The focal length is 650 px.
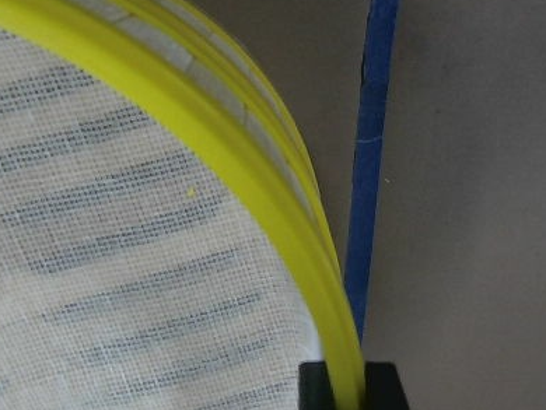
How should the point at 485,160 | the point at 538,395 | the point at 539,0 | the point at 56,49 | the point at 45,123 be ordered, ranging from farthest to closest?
the point at 538,395
the point at 485,160
the point at 539,0
the point at 45,123
the point at 56,49

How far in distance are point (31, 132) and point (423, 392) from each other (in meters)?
0.193

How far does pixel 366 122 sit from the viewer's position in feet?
0.787

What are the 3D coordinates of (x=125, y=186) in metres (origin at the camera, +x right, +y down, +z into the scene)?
(-0.044, -0.005, 0.195)

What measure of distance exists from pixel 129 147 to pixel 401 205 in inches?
4.41

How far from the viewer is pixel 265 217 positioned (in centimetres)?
12.8

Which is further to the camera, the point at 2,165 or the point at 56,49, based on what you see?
the point at 2,165

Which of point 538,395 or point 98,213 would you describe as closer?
point 98,213

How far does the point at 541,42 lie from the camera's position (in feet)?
0.759

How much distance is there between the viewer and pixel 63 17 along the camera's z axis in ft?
0.378

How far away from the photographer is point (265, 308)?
0.197 m

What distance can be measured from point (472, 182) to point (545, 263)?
0.049 metres

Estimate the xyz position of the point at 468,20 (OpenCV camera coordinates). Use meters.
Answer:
(0.070, -0.066, 0.228)

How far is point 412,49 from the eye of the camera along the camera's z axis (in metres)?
0.231

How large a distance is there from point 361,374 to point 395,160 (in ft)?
0.385

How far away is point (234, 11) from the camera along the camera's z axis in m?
0.224

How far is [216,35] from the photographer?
207 mm

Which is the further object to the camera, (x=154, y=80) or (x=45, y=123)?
(x=45, y=123)

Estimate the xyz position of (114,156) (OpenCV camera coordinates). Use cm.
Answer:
(-4.6, -1.4, 19.1)

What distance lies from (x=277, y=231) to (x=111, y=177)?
82 mm

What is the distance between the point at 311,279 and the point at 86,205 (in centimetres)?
9.2

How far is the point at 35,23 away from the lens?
114mm

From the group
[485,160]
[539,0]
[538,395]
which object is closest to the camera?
[539,0]
